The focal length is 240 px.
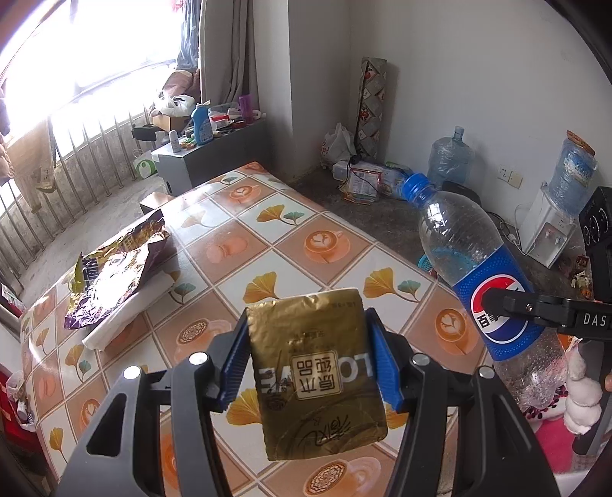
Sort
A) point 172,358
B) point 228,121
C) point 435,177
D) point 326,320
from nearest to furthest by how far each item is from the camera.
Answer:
point 326,320, point 172,358, point 228,121, point 435,177

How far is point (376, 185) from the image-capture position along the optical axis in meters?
1.226

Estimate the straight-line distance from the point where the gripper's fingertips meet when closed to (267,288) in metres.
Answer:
0.146

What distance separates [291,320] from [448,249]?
0.130 meters

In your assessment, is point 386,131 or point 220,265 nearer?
point 220,265

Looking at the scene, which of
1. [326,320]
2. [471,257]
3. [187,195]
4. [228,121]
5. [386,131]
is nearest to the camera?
[326,320]

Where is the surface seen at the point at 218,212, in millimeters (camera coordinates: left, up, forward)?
(151, 76, 379)

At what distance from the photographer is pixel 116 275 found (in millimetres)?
278

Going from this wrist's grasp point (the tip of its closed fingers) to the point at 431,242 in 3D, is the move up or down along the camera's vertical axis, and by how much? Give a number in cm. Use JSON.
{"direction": "up", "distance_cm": 4.6}

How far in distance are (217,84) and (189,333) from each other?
1.402 metres

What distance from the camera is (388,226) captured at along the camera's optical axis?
3.529ft

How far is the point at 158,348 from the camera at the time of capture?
21.1cm

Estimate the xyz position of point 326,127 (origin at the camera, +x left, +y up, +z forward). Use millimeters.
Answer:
(-131, 839, 1351)

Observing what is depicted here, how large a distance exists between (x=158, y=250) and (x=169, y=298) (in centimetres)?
6.6

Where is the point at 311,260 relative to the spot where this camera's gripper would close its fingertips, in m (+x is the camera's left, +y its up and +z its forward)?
(-0.007, 0.031, 0.166)

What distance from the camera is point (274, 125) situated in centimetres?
124.2

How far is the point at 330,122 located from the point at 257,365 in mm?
1577

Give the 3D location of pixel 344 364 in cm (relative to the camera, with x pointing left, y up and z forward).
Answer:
(-1.5, -4.3, 8.6)

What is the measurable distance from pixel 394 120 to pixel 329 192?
715mm

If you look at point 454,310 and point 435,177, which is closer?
point 454,310

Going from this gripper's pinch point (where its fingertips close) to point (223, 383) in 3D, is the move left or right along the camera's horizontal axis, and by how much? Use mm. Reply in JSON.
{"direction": "left", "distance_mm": 28}

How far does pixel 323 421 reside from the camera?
7.5cm

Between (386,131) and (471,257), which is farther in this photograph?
(386,131)

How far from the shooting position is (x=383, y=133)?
4.646 feet

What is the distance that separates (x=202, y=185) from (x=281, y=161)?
1.019 metres

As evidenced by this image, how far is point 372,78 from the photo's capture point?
41.79 inches

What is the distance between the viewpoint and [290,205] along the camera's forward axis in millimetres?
378
